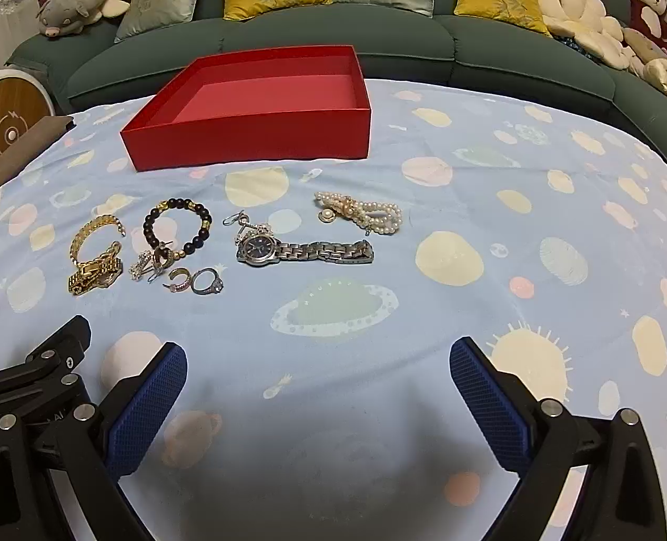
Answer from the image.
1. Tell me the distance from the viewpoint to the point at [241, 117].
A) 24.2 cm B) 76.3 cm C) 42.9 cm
A)
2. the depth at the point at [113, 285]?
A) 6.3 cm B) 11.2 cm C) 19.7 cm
C)
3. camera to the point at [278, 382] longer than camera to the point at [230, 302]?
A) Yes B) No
B)
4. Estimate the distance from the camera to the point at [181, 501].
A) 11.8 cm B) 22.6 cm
A)
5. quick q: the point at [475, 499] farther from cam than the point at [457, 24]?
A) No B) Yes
A)
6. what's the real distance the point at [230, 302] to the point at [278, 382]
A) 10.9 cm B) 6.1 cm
B)
